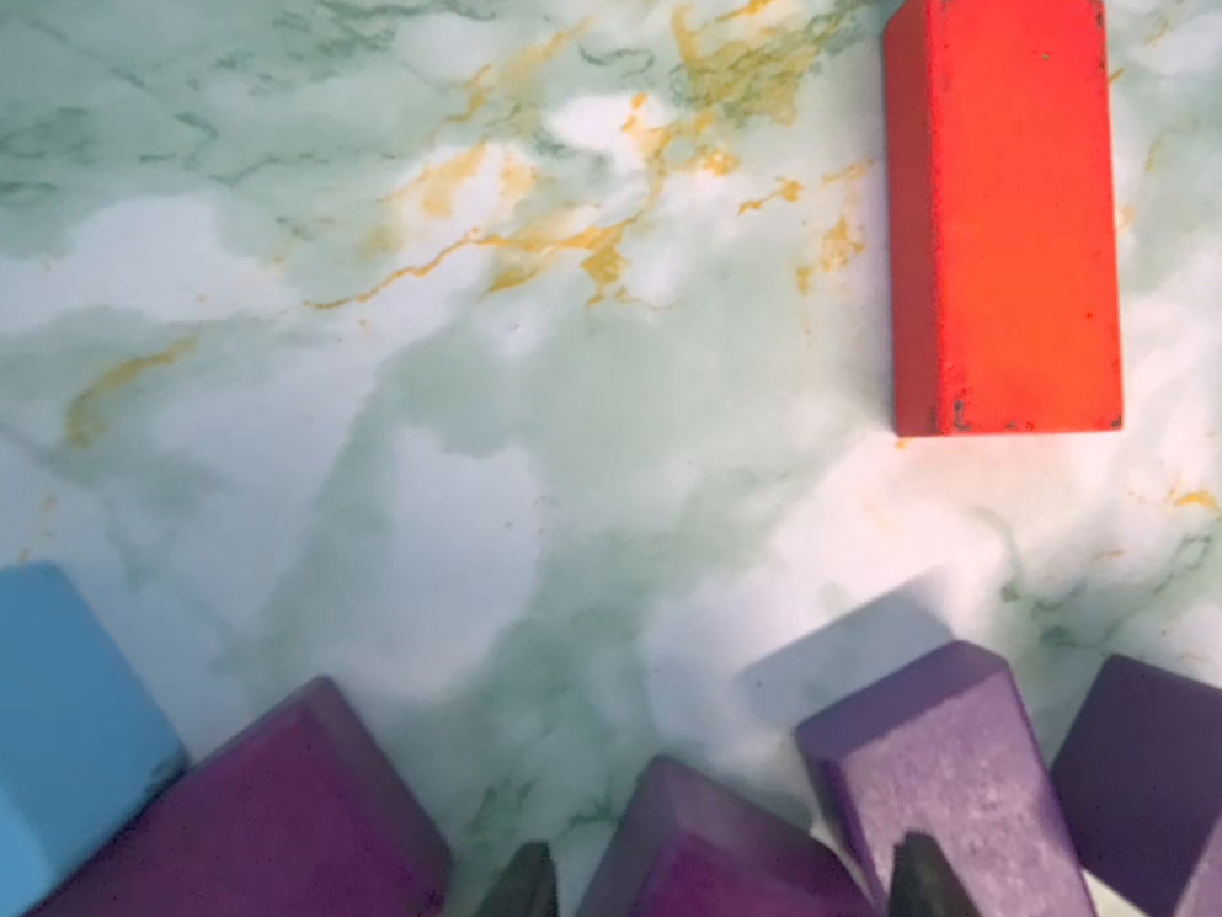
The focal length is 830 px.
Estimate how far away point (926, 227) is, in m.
0.120
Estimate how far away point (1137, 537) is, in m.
0.138
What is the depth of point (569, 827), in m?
0.114
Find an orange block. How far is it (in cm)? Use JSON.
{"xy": [992, 56], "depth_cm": 11.9}
